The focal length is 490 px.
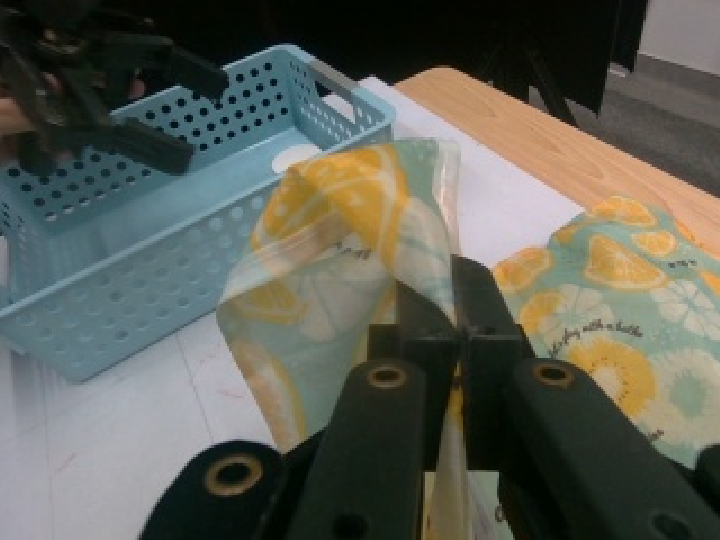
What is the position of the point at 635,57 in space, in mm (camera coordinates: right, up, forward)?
(939, 724, 1589)

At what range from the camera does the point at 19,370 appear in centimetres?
36.3

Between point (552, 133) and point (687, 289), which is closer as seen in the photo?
point (687, 289)

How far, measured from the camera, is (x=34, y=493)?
293mm

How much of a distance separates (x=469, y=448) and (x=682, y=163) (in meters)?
1.515

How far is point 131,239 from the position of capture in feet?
1.444

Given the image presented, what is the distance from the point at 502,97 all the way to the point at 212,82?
0.313 metres

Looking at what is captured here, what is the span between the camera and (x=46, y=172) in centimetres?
35.2

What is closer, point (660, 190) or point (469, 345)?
point (469, 345)

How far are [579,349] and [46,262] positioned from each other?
424 mm

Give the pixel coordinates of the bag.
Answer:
(354, 239)

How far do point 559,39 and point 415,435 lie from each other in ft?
4.767

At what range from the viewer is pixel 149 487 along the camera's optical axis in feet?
0.918

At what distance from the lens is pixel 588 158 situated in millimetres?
422

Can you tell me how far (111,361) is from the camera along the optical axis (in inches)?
13.32

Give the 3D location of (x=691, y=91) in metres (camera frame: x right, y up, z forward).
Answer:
(1.056, 0.569, 1.471)

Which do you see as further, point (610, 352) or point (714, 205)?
point (714, 205)

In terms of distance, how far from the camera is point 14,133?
319 millimetres
